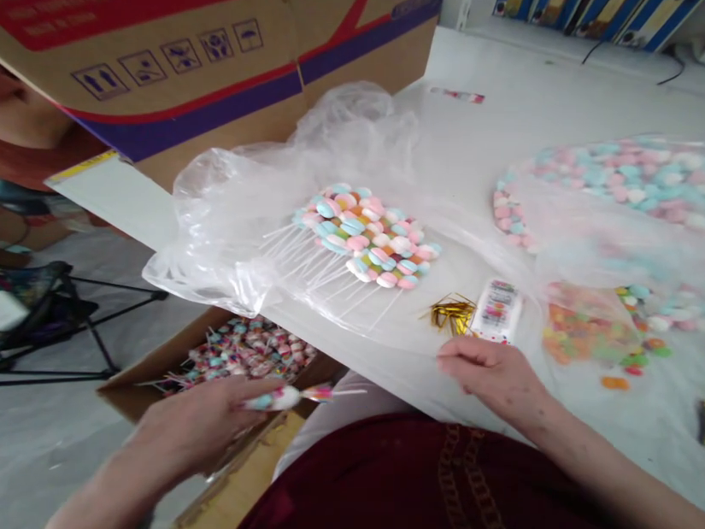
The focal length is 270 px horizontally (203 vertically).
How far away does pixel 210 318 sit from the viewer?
0.724 m

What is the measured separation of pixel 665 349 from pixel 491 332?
0.743 feet

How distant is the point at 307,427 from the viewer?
1.302 feet

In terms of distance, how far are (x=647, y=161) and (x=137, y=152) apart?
2.197ft

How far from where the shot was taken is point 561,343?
0.314 metres

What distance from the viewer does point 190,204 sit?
38.9 cm

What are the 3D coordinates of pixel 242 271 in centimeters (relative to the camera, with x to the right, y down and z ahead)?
(-12.0, 1.1, 33.4)

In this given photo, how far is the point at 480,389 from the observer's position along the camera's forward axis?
0.697 feet

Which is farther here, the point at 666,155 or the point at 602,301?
the point at 666,155

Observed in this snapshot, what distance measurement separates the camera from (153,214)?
45.8 centimetres

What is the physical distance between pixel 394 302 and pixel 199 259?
0.826 feet

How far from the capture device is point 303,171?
42.9 cm

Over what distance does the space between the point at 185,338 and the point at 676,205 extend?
37.19 inches

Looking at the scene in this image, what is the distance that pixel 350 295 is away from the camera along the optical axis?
38.2 centimetres

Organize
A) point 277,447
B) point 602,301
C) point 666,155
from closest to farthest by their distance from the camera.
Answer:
point 602,301 < point 666,155 < point 277,447

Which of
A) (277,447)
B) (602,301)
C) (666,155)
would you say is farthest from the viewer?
(277,447)

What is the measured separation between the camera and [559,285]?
304 mm

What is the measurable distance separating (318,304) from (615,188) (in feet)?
1.566

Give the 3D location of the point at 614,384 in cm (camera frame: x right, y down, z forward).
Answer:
(32.1, 19.6, 29.0)

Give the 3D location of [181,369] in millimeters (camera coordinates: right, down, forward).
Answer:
(-396, 330, 733)

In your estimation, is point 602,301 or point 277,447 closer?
point 602,301

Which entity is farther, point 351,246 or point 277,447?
point 277,447

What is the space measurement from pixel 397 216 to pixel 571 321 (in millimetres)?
303
